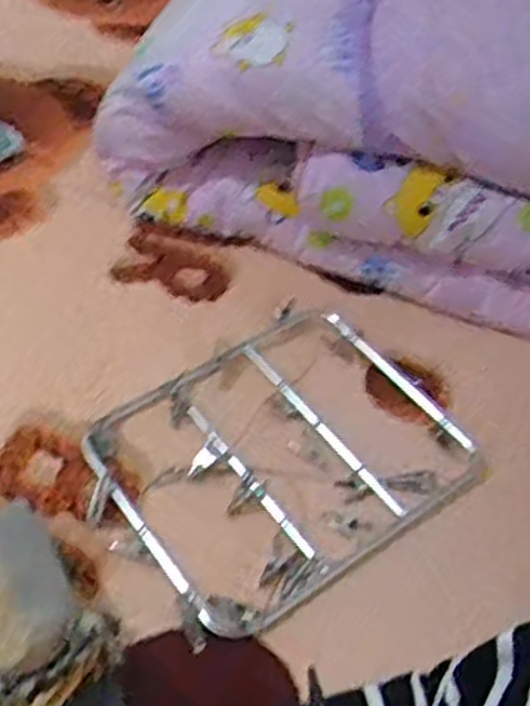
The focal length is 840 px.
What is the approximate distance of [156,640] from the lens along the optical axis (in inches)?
27.41

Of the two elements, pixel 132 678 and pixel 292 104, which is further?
pixel 292 104

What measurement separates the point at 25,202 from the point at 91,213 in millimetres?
86

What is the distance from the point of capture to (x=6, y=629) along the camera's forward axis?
57.8 centimetres

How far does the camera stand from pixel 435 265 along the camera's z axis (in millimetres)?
998

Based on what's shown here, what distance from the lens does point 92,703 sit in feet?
2.121

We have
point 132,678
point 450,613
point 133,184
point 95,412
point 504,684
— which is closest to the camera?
point 504,684

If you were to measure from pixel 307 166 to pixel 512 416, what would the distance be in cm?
41.1

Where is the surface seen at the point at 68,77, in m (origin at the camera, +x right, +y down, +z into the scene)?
(-0.302, -0.424, 1.254)

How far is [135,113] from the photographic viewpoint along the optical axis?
96.4cm

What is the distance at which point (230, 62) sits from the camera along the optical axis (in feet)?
2.980

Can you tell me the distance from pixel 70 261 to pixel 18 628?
505 mm

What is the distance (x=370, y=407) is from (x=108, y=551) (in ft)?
1.026

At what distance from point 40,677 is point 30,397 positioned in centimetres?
33.9

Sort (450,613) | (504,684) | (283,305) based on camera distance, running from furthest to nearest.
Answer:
1. (283,305)
2. (450,613)
3. (504,684)

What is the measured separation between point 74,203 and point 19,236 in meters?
0.083

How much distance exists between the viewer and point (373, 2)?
0.939 m

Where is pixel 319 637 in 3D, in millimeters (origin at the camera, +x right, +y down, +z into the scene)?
(44, 232, 714)

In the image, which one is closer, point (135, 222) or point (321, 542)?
point (321, 542)

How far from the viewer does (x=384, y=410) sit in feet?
2.929

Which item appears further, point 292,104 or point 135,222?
point 135,222

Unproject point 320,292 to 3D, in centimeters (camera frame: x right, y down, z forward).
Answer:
(6.8, -7.6, 104.3)

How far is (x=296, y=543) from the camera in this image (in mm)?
762
